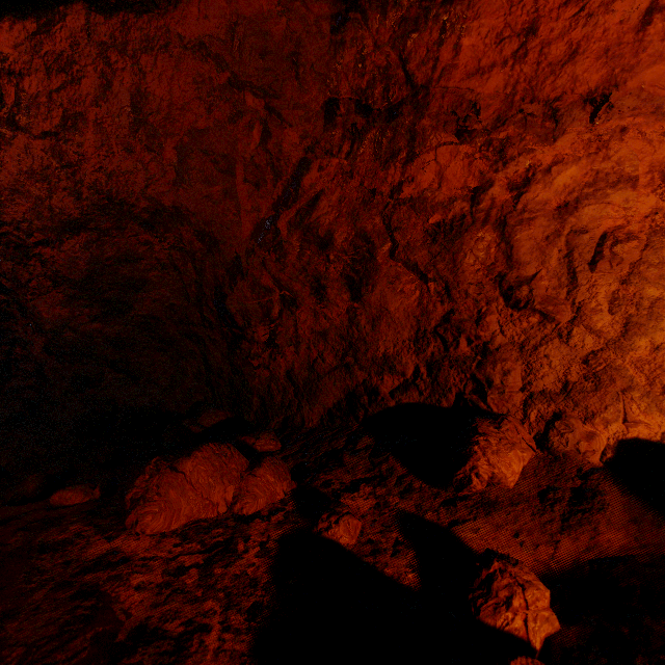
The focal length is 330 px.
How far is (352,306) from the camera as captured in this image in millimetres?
1819

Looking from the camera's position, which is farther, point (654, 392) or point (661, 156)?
point (661, 156)

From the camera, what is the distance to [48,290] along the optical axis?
2271 millimetres

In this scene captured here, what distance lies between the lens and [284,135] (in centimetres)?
184

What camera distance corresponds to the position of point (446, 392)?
152cm

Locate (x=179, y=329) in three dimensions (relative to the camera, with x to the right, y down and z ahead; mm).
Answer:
(-1100, -19, 2387)

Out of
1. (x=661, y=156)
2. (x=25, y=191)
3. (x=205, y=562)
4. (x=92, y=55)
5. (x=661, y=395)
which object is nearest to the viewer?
(x=205, y=562)

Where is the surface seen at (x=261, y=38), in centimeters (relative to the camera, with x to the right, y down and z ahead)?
(-37, -152, 172)

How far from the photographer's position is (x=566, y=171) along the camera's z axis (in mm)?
1388

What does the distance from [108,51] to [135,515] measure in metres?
2.39

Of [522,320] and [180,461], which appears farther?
[522,320]

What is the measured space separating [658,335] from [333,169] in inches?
62.6

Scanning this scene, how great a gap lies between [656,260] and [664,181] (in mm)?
317

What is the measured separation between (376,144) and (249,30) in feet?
2.90

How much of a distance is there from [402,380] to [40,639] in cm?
144

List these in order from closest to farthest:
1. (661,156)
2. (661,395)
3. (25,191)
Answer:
(661,395) < (661,156) < (25,191)

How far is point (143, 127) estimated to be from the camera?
1969mm

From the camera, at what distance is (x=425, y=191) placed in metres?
1.62

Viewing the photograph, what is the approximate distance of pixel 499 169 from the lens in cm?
150

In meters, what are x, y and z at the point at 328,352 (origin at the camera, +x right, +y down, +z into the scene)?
(-0.02, 0.11, 1.88)

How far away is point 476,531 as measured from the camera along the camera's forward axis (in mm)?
1082

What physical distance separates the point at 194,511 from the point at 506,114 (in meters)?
2.05
